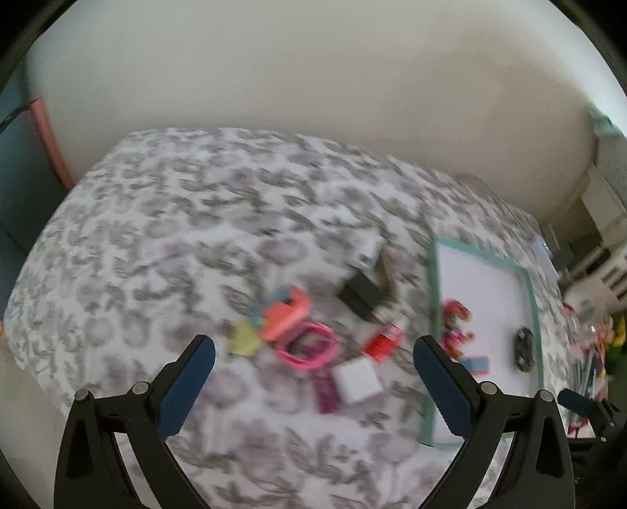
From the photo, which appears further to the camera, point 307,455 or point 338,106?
point 338,106

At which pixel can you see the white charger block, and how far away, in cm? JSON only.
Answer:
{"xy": [357, 381], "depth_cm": 22.5}

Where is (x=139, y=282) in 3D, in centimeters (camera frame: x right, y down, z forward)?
(-24.8, 1.9, 28.1)

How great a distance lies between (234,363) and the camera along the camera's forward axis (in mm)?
246

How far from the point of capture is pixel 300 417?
0.731 feet

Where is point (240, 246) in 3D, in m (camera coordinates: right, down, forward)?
(-0.101, -0.031, 0.326)

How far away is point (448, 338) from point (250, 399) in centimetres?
24.0

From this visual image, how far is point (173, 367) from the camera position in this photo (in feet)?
0.252

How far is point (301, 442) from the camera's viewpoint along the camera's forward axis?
0.681ft

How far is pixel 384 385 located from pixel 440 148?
526 mm

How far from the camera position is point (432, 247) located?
33.6 cm

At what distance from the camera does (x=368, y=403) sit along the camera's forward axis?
23.6cm

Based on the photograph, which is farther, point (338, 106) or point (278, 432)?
point (338, 106)

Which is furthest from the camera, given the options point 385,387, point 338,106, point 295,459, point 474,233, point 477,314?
point 338,106

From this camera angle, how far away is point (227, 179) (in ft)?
1.316

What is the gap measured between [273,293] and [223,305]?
0.065m

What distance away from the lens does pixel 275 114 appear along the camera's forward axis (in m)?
0.488

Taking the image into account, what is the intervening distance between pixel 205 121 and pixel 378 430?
29.57 inches
